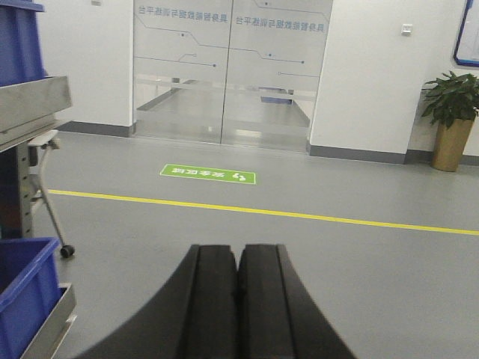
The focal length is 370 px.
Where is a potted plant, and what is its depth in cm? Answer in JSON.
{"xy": [453, 113], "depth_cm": 341.0}
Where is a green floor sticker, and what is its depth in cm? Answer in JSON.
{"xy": [208, 174], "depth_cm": 293.6}
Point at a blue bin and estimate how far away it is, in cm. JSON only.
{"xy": [27, 299], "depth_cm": 80.6}
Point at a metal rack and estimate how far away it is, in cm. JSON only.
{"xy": [34, 100], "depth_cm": 71.7}
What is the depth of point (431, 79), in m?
3.687
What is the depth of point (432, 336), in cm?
143.5
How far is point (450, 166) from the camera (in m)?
3.631
